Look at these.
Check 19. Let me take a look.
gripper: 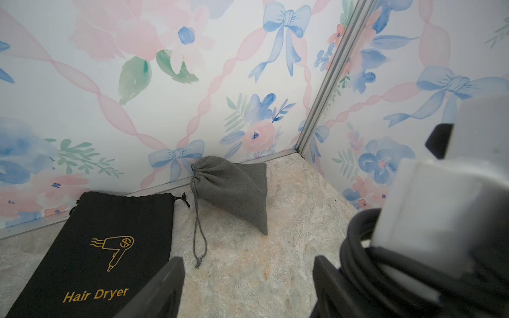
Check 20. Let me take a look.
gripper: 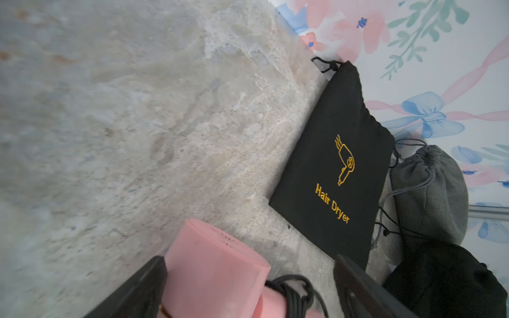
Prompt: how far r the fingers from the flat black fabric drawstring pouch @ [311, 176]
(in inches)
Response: Estimated at 6.3 inches.

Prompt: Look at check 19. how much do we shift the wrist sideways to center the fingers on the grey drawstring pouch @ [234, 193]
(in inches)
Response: That's 1.5 inches left.

